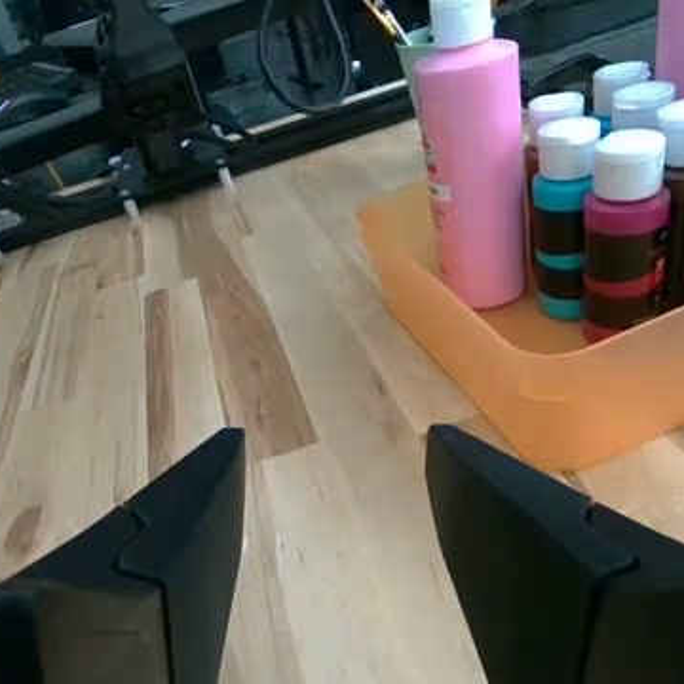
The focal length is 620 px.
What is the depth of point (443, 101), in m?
0.295
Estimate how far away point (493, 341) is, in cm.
23.2
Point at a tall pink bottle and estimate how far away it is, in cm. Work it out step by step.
Position in the image: (468, 78)
Edges: (426, 156), (521, 151)
Apparent span = √((521 - 426)² + (156 - 151)²) = 95 px
True span ≈ 4.7 cm
Depth = focal length · true span / apparent span = 620 · 4.7 / 95 = 30.7 cm
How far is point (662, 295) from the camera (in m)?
0.285
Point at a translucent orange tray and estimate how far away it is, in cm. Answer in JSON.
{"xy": [576, 399], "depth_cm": 22.2}
